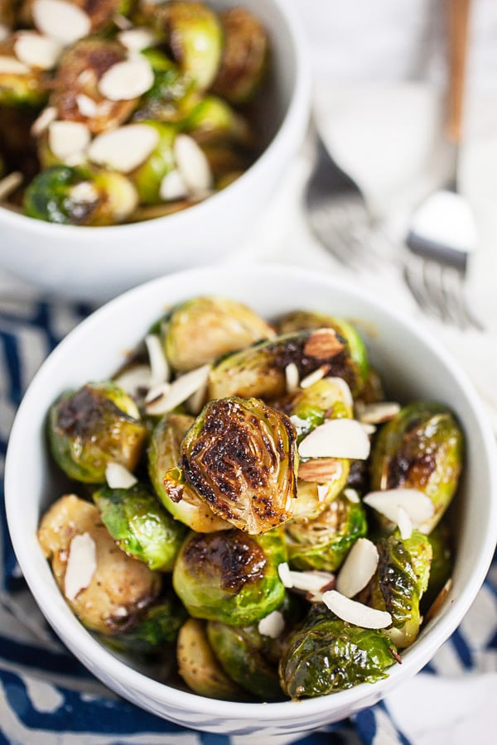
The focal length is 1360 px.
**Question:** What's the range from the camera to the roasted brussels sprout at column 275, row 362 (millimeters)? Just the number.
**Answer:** 374

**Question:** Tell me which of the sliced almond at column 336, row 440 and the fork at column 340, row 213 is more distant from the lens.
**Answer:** fork

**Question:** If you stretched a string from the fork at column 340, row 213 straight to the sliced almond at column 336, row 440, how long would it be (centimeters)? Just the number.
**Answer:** 15.1

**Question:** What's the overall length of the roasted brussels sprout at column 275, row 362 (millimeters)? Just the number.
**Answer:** 38

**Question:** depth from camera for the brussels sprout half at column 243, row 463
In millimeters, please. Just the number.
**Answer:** 335

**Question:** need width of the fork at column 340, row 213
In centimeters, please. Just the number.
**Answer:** 2.2

